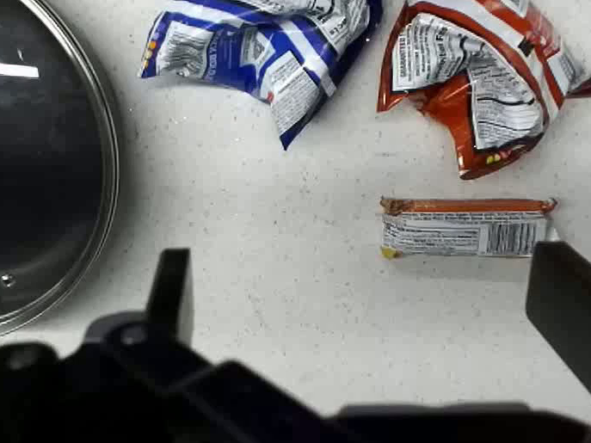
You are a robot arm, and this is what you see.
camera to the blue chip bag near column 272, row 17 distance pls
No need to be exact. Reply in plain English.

Its depth is about 392 mm.

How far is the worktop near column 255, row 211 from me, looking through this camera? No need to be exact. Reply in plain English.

Somewhere near 476 mm.

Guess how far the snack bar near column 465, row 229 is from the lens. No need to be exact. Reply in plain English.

About 454 mm from the camera.

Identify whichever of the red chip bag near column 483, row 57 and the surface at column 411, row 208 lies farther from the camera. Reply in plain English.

Looks like the surface at column 411, row 208.

